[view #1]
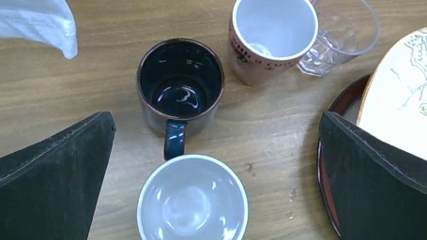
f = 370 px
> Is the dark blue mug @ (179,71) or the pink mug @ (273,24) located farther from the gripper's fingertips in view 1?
the pink mug
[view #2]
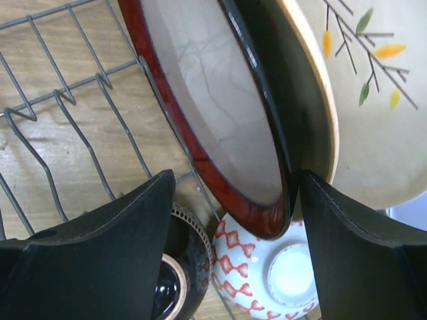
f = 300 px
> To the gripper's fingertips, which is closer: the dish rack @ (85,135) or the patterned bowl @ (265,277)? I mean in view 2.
the patterned bowl
